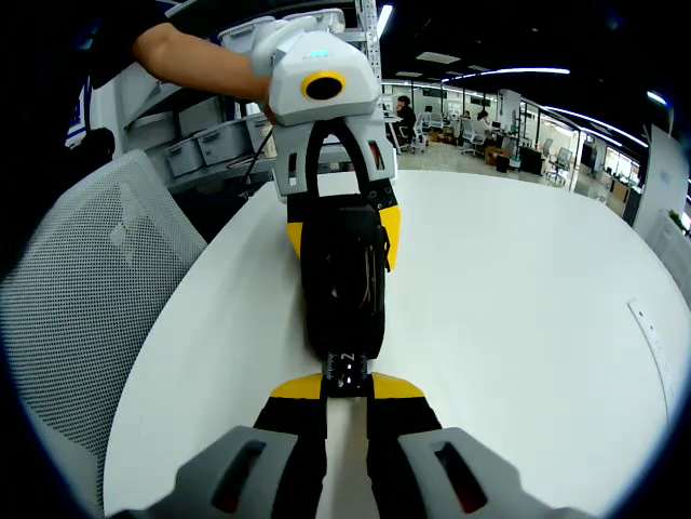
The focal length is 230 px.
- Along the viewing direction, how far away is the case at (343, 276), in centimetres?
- The camera is 11.2 centimetres from the case at (343, 276).
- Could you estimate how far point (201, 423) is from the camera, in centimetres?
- Looks like 10.0 centimetres.
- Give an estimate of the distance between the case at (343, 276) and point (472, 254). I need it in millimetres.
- Approximately 172 millimetres.
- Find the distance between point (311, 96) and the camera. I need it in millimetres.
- The depth is 109 millimetres.
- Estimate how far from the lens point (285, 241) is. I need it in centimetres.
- Somewhere near 26.2 centimetres.
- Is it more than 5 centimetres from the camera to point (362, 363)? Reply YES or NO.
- YES
